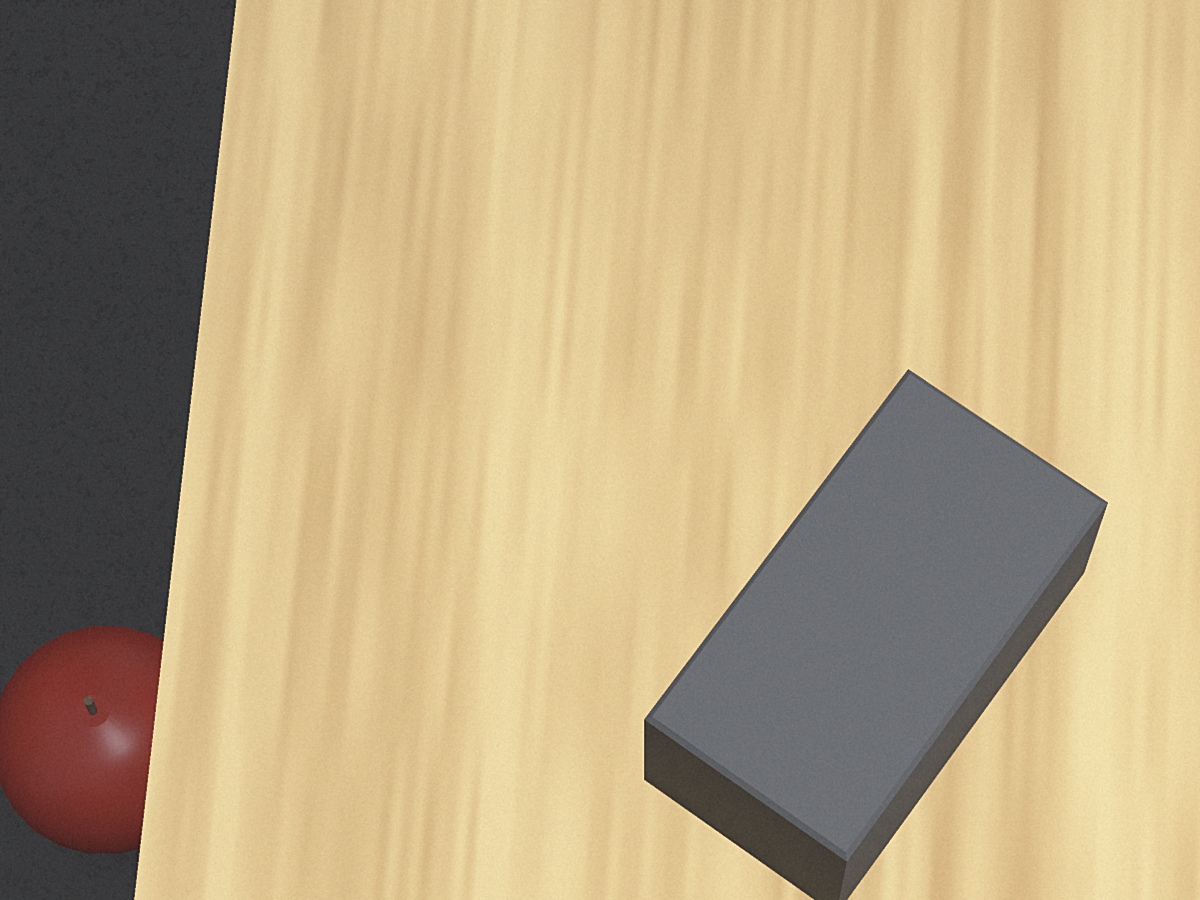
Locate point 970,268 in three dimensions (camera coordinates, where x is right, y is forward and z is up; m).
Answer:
(0.056, 0.604, 0.027)

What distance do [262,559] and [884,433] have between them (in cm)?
9.6

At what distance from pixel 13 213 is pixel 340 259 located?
614 millimetres

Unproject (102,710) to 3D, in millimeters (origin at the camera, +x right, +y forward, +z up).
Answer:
(-135, 1089, -71)

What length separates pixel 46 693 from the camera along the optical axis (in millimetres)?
1094

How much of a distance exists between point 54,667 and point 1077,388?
0.551 metres

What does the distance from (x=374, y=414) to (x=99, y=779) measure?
1.672 ft

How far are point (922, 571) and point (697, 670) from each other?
0.112 feet

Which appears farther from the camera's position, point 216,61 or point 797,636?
point 216,61

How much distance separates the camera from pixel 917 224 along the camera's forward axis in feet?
1.990

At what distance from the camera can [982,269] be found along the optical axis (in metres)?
0.604

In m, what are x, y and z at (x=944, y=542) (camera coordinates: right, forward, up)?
(0.048, 0.554, -0.013)

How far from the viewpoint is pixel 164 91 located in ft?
3.988

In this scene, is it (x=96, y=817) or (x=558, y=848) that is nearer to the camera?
(x=558, y=848)

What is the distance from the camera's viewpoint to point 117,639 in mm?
1105

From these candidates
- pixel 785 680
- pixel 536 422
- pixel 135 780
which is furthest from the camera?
pixel 135 780

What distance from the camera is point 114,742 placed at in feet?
3.568

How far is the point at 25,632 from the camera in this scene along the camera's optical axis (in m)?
1.158

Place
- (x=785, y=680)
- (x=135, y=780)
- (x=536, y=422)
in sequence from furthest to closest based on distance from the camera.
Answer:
(x=135, y=780)
(x=536, y=422)
(x=785, y=680)

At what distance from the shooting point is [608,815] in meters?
0.576

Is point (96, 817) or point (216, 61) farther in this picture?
point (216, 61)

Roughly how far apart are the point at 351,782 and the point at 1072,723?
0.104m

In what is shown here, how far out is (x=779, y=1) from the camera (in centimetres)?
61.9
